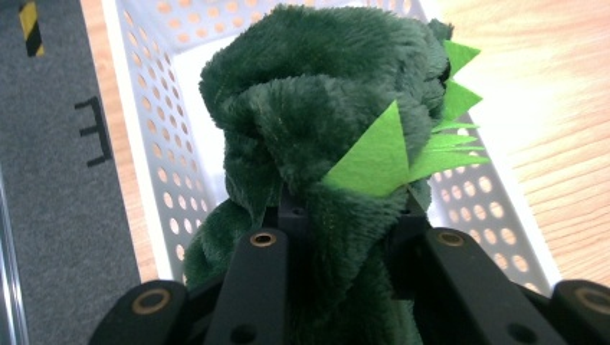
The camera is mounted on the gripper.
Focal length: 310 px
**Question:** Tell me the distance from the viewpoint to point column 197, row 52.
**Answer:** 24.3 cm

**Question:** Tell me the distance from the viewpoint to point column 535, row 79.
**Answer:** 23.7 cm

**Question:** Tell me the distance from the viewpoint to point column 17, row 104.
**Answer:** 88.1 cm

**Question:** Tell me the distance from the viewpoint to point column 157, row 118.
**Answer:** 18.1 cm

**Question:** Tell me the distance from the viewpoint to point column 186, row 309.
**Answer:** 6.0 cm

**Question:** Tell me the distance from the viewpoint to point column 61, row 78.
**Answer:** 89.1 cm

